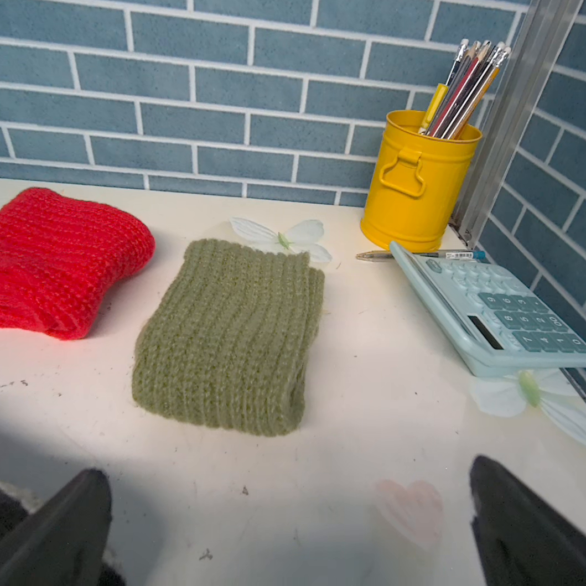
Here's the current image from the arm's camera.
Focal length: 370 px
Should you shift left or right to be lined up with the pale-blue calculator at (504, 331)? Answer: Right, that's it.
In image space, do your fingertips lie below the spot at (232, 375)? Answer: Yep.
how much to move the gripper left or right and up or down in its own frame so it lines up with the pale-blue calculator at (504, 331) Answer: Shift 175 mm to the right and 86 mm down.
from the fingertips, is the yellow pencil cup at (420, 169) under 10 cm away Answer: Nope.
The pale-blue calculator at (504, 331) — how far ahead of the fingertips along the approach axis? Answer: 178 mm ahead.
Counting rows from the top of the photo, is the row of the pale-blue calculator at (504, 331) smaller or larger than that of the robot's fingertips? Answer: The row number is smaller for the pale-blue calculator at (504, 331).
